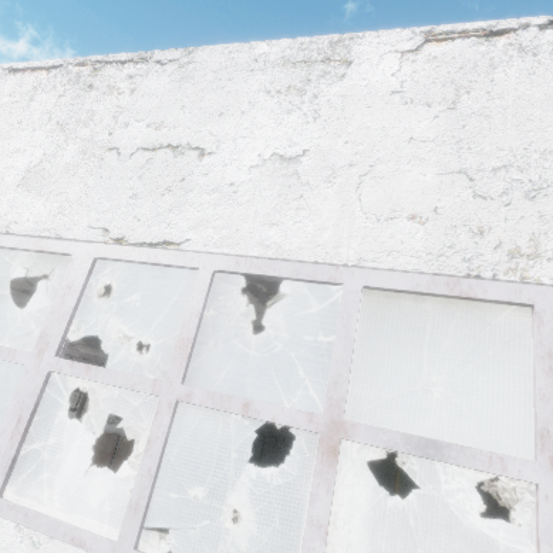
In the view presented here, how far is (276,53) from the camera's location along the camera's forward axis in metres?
5.11

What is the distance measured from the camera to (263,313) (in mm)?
10970

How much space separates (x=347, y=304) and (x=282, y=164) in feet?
5.13

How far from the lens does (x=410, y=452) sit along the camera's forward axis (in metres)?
3.18

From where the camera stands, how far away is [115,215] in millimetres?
4517

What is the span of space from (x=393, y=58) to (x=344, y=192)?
5.46 ft

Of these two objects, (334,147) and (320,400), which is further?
(320,400)

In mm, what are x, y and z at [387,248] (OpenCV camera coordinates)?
(870, -237, 3819)

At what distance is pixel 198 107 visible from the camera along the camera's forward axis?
4979 mm

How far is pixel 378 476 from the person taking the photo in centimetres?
1963

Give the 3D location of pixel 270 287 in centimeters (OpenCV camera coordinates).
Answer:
(-16, 22, 941)

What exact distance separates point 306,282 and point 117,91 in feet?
11.7

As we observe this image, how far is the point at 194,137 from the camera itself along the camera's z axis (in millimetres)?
4790

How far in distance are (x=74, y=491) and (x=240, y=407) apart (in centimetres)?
852

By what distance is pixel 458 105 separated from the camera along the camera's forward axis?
4.31 m

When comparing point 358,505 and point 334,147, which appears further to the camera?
point 358,505

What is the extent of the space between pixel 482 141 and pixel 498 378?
9079 mm

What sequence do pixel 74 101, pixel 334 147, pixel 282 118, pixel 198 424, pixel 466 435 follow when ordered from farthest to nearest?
pixel 198 424, pixel 466 435, pixel 74 101, pixel 282 118, pixel 334 147

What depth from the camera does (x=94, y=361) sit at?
24166 millimetres

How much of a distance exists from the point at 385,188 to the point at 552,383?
1.88m

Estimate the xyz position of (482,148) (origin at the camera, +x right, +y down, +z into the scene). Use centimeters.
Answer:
(171, -109, 407)

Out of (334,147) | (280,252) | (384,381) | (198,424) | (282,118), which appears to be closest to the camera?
(280,252)

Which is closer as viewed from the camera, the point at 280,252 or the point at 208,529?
the point at 280,252
